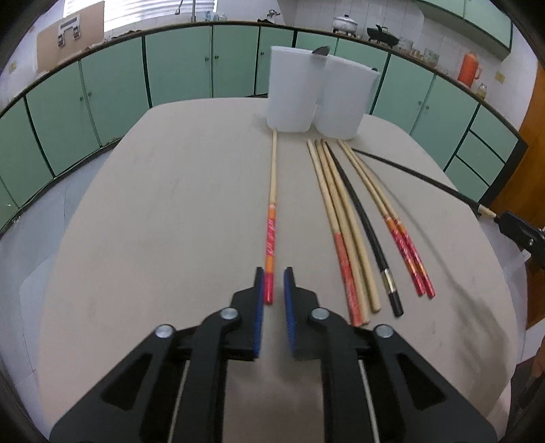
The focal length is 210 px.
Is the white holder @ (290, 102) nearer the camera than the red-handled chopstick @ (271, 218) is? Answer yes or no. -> No
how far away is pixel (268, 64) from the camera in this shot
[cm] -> Approx. 148.3 cm
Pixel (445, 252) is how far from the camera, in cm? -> Approx. 17.0 cm
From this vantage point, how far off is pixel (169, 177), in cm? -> Approx. 19.7 cm
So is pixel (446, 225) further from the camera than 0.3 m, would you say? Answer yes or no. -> No
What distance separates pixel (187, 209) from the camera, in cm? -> Approx. 17.3 cm
